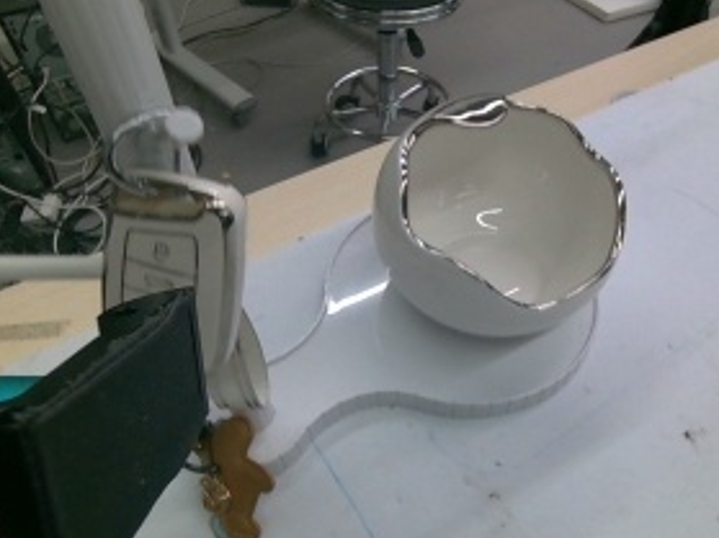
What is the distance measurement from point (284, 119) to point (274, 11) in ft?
2.378

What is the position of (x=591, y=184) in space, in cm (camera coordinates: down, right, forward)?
(-4.8, 13.1, 30.5)

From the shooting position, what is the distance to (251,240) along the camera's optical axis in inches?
16.50

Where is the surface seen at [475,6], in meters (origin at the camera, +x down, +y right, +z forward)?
(-1.037, 0.461, 2.177)

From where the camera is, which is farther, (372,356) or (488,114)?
(372,356)

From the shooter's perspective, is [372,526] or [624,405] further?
[624,405]

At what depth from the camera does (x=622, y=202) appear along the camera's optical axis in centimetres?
28.8

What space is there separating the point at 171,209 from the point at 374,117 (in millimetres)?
1440

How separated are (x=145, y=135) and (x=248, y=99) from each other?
156.1cm

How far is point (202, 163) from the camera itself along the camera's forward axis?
5.020 ft

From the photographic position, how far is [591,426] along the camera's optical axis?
0.952 feet

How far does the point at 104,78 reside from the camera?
0.470 feet

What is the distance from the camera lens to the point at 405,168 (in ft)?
0.891

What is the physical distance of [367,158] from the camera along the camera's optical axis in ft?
1.581

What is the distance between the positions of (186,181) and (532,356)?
0.216 meters

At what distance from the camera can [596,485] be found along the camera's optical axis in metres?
0.268

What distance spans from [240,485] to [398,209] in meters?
0.147

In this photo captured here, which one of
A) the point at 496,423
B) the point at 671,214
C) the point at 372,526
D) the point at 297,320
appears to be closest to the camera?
the point at 372,526

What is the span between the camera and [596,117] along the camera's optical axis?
48.5 cm

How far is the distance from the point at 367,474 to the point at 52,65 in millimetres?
1523

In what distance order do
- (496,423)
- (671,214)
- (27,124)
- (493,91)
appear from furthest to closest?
(493,91) > (27,124) > (671,214) > (496,423)

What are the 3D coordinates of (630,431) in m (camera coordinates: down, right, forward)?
(0.088, 0.146, 0.287)

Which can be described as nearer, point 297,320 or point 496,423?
point 496,423
